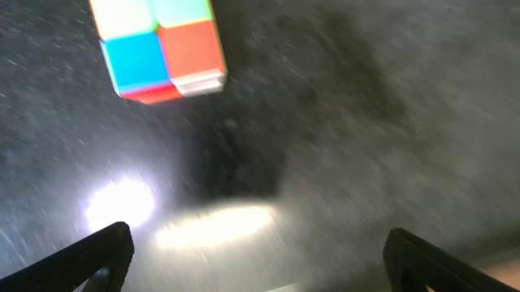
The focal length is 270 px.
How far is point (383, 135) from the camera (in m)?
0.190
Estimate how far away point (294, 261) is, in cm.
18.4
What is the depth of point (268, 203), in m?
0.180
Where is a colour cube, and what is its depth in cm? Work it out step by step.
Pixel: (161, 49)
Edge pixels: (104, 54), (218, 34)
Span in the image = √((218 - 104)² + (54 - 34)²) = 116 px
True span ≈ 5.2 cm
Distance = focal length × true span / span in the image = 270 × 5.2 / 116 = 12.1 cm
